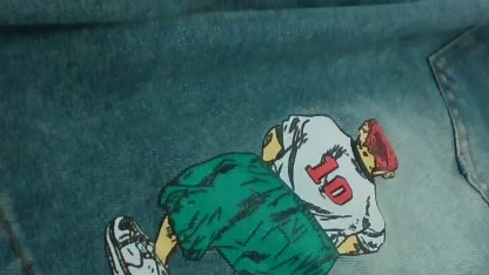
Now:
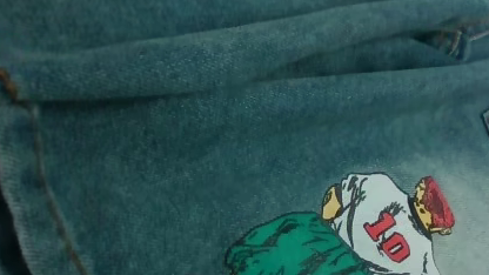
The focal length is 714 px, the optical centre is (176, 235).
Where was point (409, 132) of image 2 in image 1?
[353, 73]
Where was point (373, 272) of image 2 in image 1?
[314, 213]
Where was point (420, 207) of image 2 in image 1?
[363, 150]
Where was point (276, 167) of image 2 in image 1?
[214, 106]
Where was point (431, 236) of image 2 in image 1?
[374, 180]
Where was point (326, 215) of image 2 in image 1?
[266, 157]
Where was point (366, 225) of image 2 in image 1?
[307, 167]
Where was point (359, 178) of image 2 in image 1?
[300, 119]
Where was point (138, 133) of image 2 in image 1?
[61, 65]
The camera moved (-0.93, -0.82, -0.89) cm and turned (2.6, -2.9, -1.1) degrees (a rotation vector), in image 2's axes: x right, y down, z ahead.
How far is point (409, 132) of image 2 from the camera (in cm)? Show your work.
Same point in image 1: (353, 73)
Lens distortion: small
Corrected for the turn = (353, 73) rotated by (-2.6, 2.9, 1.1) degrees = (393, 109)
Disparity in y = 109 - 132 = -23 px
Pixels from centre = 109 - 235 = -126 px
Depth = (focal length × move down - pixels from centre × move ahead) / disparity = (714 × (-0.82) - (-126) × (-0.89)) / (-23) = (-585.48 - 112.14) / (-23) = -697.62 / (-23) = 30.3 cm
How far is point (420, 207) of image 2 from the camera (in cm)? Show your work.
Same point in image 1: (363, 150)
Lens distortion: small
Corrected for the turn = (363, 150) rotated by (-2.6, 2.9, 1.1) degrees = (403, 186)
Disparity in y = 186 - 207 = -21 px
Pixels from centre = 186 - 235 = -49 px
Depth = (focal length × move down - pixels from centre × move ahead) / disparity = (714 × (-0.82) - (-49) × (-0.89)) / (-21) = (-585.48 - 43.61) / (-21) = -629.09 / (-21) = 30.0 cm
